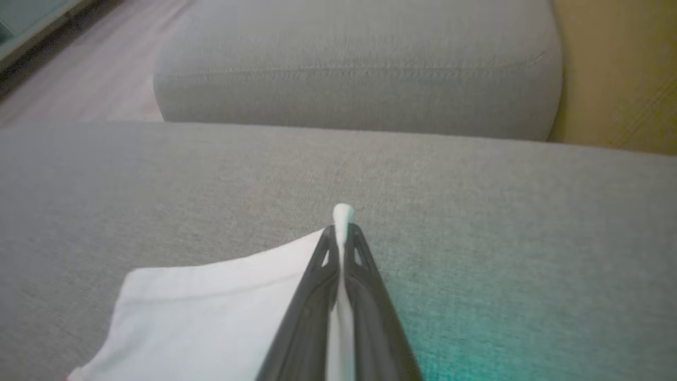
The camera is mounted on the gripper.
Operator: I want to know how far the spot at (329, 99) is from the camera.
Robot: Looks like 31.3 centimeters.
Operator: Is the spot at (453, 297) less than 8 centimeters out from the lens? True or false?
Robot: False.
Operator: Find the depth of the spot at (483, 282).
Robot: It's about 11.2 centimeters away.
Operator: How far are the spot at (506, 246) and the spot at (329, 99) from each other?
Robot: 26.1 centimeters or so.
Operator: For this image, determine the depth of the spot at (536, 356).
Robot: Roughly 9.3 centimeters.
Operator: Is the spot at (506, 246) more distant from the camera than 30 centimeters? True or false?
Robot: False.
